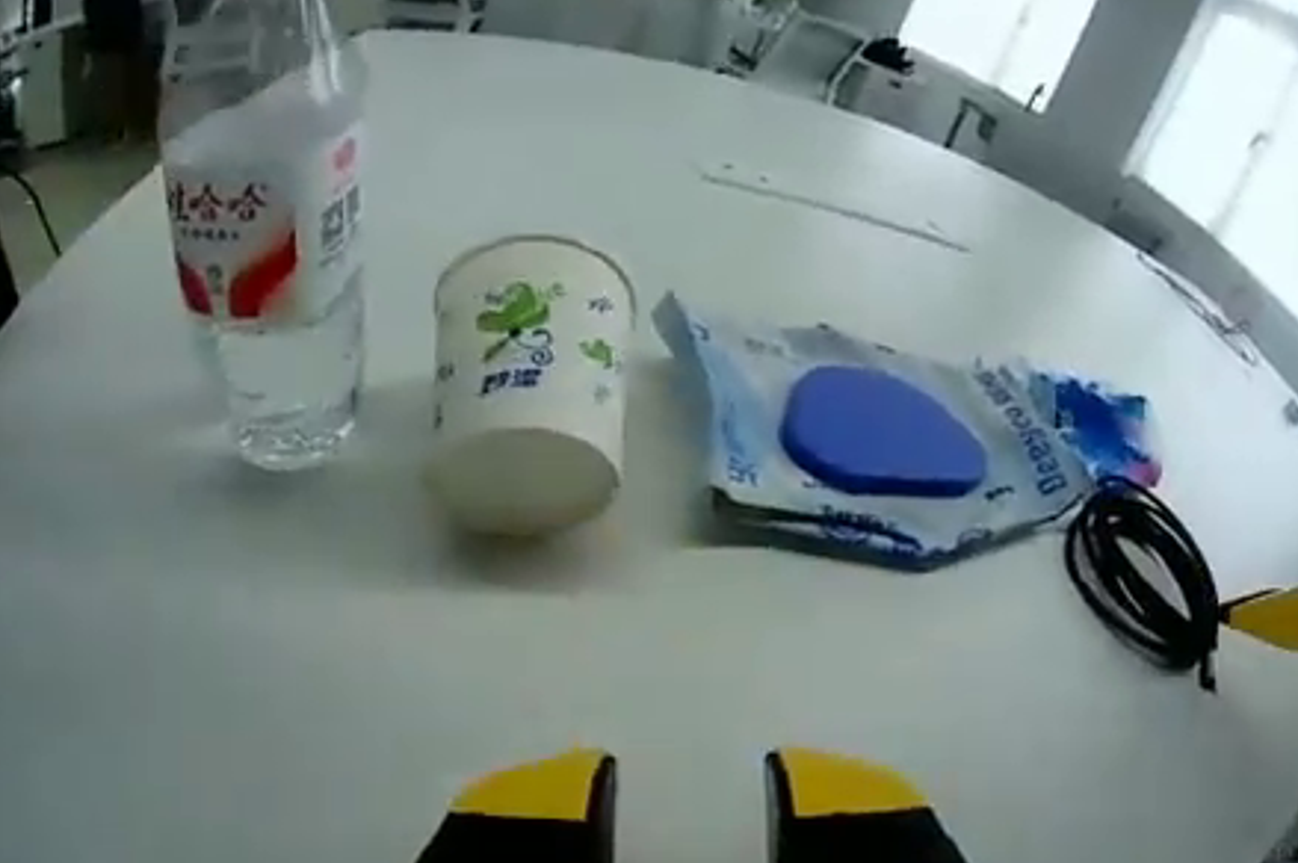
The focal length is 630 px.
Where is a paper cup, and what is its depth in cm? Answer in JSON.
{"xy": [527, 385], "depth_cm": 15.8}
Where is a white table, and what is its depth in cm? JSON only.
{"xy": [172, 666], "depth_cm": 12.4}
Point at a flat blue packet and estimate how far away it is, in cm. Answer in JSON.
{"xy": [867, 435], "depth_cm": 26.0}
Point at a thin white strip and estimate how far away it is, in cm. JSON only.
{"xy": [838, 202], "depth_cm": 51.3}
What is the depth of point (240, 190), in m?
0.106
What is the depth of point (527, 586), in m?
0.181
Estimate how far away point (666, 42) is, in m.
0.946
